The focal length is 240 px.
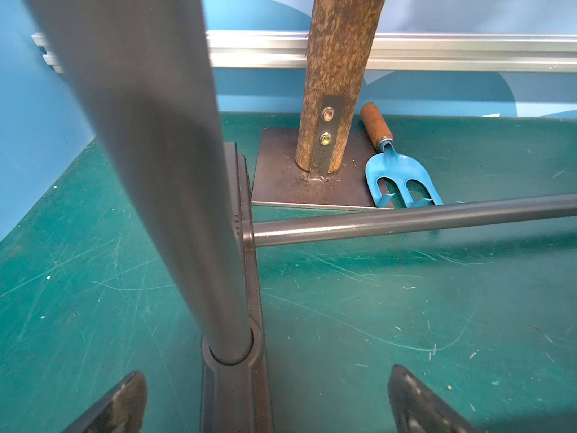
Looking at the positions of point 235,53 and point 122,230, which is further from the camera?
point 235,53

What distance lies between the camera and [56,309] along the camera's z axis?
15.7 centimetres

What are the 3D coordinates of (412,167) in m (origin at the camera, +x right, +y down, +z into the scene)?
(0.128, -0.046, 0.271)

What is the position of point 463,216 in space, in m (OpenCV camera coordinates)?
(0.130, 0.001, 0.196)

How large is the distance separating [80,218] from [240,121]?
0.221 metres

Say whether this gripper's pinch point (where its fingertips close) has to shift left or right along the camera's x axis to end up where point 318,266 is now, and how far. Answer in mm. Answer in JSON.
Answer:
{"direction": "right", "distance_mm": 32}

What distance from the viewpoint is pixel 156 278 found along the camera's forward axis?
0.587ft

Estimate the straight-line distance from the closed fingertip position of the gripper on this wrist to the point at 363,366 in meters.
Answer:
0.088

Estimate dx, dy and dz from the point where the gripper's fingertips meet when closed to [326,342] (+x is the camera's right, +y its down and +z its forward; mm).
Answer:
(33, 21, 68)

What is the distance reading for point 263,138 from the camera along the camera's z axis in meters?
0.308

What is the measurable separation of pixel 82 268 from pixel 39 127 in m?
0.199

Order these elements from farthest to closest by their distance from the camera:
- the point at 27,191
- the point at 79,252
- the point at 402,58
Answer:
1. the point at 402,58
2. the point at 27,191
3. the point at 79,252

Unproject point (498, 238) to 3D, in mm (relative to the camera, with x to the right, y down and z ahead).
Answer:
(184, 19, 231)

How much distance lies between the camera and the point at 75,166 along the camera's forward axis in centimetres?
26.8

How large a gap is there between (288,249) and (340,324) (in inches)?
2.70

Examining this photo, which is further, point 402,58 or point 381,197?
point 402,58

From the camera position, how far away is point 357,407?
0.446 feet

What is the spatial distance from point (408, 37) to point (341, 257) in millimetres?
251

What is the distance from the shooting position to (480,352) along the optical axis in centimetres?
16.4

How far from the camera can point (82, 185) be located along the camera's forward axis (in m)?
0.246

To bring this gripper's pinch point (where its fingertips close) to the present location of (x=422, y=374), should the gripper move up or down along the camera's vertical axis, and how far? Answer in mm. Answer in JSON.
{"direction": "down", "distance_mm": 34}

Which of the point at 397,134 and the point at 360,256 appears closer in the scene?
the point at 360,256

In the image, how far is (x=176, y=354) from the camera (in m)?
0.145

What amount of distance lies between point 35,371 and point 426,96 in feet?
1.579

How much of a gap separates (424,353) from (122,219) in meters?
0.263

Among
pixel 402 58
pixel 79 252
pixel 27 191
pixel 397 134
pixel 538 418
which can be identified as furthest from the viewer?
pixel 397 134

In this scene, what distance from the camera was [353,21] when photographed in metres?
0.171
